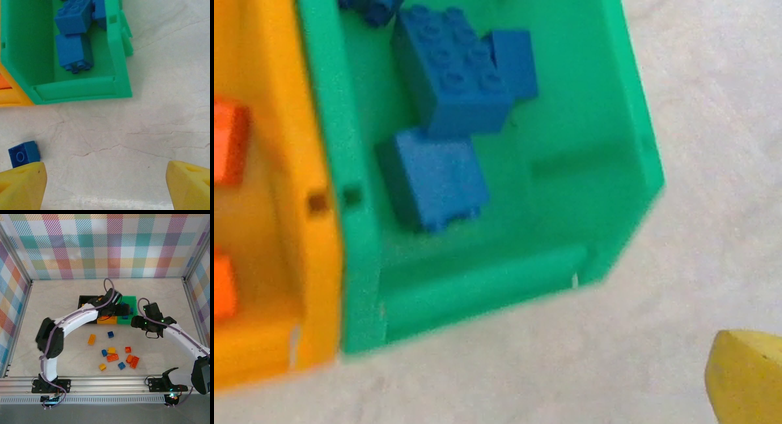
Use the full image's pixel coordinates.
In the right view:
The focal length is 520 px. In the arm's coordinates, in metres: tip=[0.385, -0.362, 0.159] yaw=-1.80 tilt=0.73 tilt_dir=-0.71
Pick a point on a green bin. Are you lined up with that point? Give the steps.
Green bin: at (611, 98)
Going straight down, the gripper lands at: (354, 316)
Offset right in the image ≈ 0.093 m
Offset up in the image ≈ 0.077 m
Image right, in the arm's axes = (cos(yaw), sin(yaw)) = (cos(-1.80), sin(-1.80)) = (-0.227, -0.974)
Image up, in the arm's axes = (-sin(yaw), cos(yaw)) = (0.974, -0.227)
Move = offset right × image right + offset up × image up = 0.093 × (-0.227, -0.974) + 0.077 × (0.974, -0.227) = (0.054, -0.108) m
New position = tip + move = (0.385, -0.362) + (0.054, -0.108) = (0.439, -0.470) m
Distance to move = √(0.054² + (-0.108)²) = 0.121 m
Lined up (within 0.02 m)? 0.121 ≥ 0.02, so no
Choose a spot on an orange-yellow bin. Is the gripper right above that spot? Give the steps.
Orange-yellow bin: at (276, 47)
Going straight down, the gripper lands at: (354, 316)
Offset right in the image ≈ -0.029 m
Offset up in the image ≈ 0.077 m
Image right, in the arm's axes = (cos(yaw), sin(yaw)) = (cos(-1.80), sin(-1.80)) = (-0.227, -0.974)
Image up, in the arm's axes = (-sin(yaw), cos(yaw)) = (0.974, -0.227)
Move = offset right × image right + offset up × image up = -0.029 × (-0.227, -0.974) + 0.077 × (0.974, -0.227) = (0.082, 0.011) m
New position = tip + move = (0.385, -0.362) + (0.082, 0.011) = (0.467, -0.351) m
Distance to move = √(0.082² + 0.011²) = 0.083 m
Lined up (within 0.02 m)? 0.083 ≥ 0.02, so no
